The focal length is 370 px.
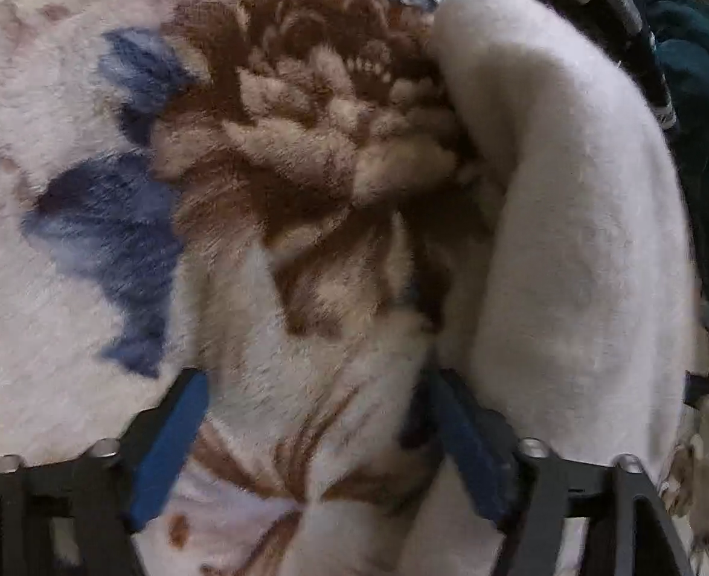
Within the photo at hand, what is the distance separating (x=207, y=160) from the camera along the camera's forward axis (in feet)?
0.383

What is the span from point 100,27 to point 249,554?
0.727ft

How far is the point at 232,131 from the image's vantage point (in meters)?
0.119

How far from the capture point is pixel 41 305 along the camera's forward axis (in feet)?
0.295

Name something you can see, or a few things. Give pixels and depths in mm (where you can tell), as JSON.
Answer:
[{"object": "flowered plush blanket", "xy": [11, 135], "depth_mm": 83}, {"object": "white knitted garment", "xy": [574, 226]}]

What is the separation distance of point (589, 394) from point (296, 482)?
0.098 m

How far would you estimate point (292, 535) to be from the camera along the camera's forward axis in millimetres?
115

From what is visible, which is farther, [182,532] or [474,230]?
[474,230]

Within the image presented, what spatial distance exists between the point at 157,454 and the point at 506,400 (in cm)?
9.4

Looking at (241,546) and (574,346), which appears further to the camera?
(241,546)

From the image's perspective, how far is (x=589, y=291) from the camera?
84 millimetres

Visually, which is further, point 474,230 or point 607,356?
point 474,230

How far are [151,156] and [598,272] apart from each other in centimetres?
14.5

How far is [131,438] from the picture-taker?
71 millimetres

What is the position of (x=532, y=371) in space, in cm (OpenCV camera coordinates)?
(5.0, 2.3, 9.2)

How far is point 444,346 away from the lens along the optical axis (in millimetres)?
132

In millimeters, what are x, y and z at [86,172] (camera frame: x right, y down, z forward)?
(-92, -39, 98)

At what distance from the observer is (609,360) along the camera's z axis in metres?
0.080
